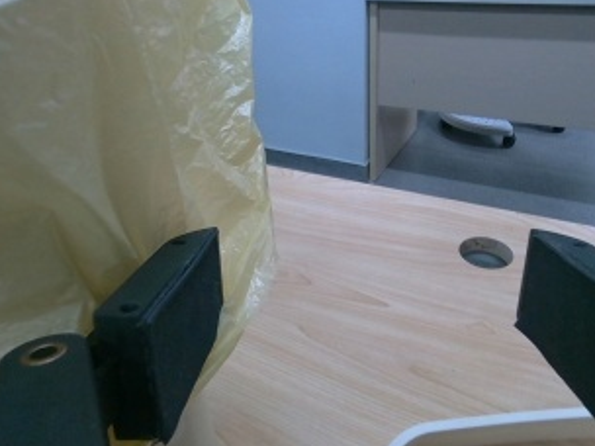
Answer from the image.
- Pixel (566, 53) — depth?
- 116.2 centimetres.
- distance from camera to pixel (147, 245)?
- 10.2 centimetres.
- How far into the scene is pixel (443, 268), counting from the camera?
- 38.0 centimetres.
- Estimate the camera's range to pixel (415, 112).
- 202.6 centimetres.
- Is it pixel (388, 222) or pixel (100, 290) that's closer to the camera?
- Pixel (100, 290).
